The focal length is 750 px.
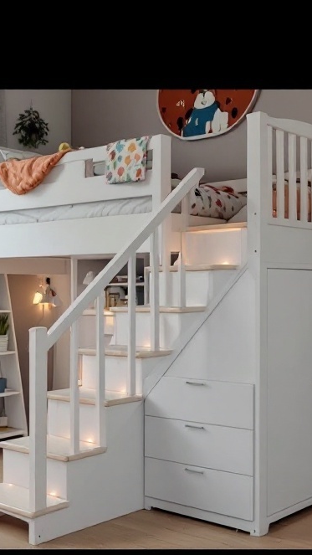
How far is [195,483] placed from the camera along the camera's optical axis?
3437 mm

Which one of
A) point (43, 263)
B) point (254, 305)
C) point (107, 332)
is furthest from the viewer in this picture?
point (43, 263)

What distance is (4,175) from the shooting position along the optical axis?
4.33 meters

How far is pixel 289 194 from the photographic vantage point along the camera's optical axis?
349 cm

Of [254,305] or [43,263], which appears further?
[43,263]

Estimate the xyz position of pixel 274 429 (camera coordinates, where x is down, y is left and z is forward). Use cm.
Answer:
(69, -54, 335)

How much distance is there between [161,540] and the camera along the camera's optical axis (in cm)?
314

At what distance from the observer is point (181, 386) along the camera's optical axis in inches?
138

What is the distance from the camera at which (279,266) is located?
3419 mm

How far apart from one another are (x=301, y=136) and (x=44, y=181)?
55.5 inches

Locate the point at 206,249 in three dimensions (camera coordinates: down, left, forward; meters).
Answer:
(-0.14, -0.24, 3.67)

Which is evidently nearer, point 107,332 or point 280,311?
point 280,311

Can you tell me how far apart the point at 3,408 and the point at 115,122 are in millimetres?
2222

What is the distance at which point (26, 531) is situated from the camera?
3.25 m

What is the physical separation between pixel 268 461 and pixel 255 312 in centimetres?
67

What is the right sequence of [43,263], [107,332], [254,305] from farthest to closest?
[43,263] → [107,332] → [254,305]

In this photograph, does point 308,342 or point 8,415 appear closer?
point 308,342

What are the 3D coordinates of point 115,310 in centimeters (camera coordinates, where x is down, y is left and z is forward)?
(17, 21, 380)

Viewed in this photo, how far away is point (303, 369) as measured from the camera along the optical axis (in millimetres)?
3575

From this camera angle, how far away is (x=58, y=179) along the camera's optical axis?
160 inches

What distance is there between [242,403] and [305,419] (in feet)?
1.54

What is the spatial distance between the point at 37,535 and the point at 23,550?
0.09m

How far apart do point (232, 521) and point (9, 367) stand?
2.35 meters
